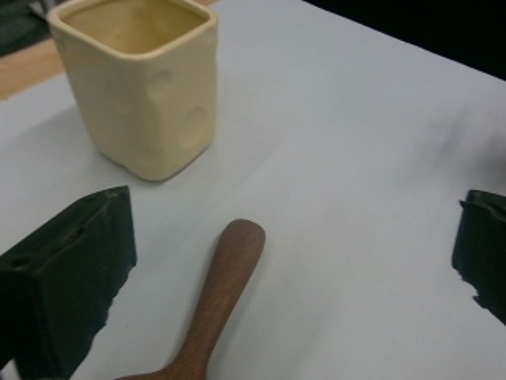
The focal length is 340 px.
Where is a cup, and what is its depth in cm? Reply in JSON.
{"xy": [135, 45], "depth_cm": 25.4}
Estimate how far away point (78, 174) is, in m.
0.266
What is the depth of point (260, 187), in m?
0.279
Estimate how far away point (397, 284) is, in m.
0.239
